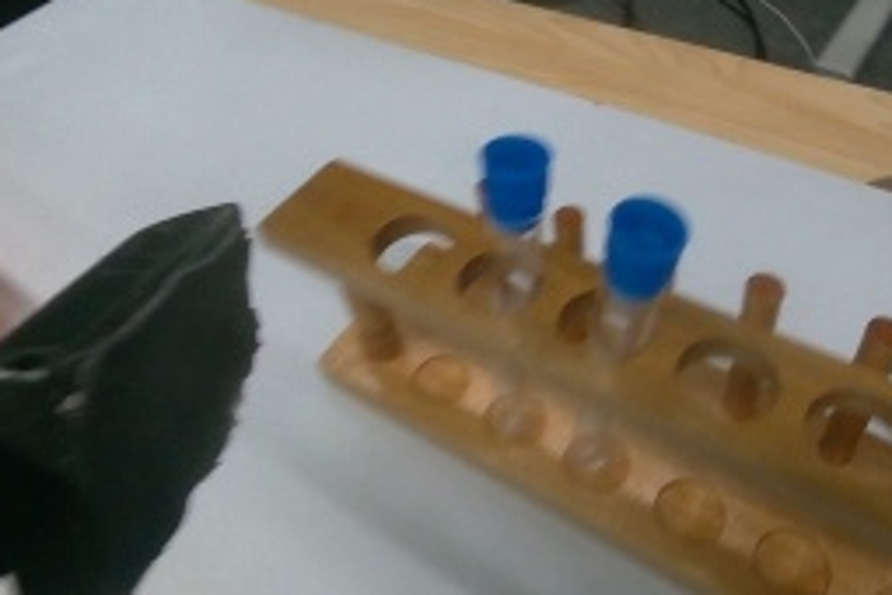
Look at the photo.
I'm curious how long the blue cap at 645,225 is. Reply in plain English.
It comes to about 21mm.
I'm curious how wide the blue cap at 645,225 is. Reply in plain English.
About 14mm, judging by the image.
distance from camera to the blue cap at 645,225? Reply in plain English.
The camera is 153mm from the blue cap at 645,225.
